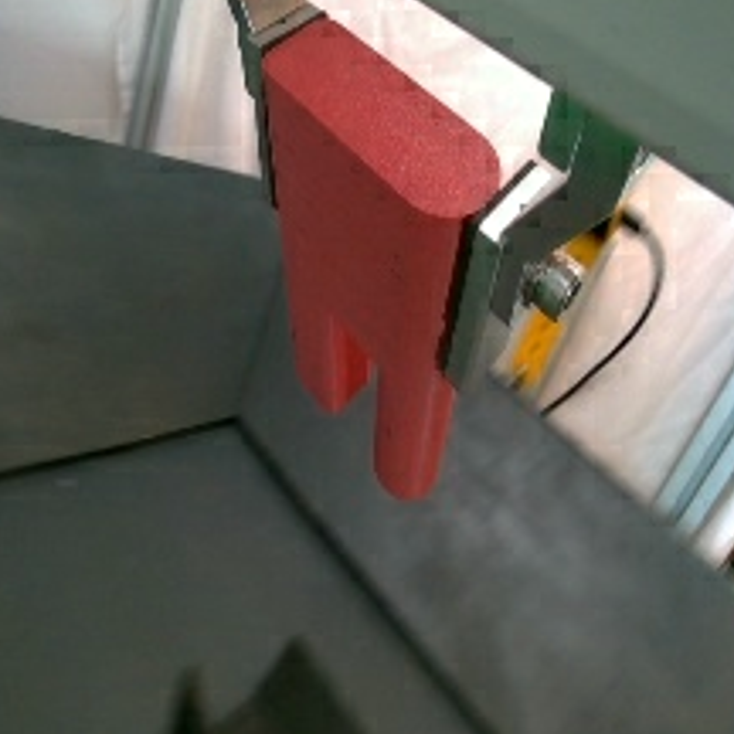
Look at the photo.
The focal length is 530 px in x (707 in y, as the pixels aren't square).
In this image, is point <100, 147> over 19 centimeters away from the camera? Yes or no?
yes

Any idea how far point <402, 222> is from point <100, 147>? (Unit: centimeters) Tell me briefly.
~44.7 centimeters

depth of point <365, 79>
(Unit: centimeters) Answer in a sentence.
It's roughly 12.0 centimeters from the lens.

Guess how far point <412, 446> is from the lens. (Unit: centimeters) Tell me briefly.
Close to 15.8 centimeters.

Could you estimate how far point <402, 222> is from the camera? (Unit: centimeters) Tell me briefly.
Looks like 10.7 centimeters.

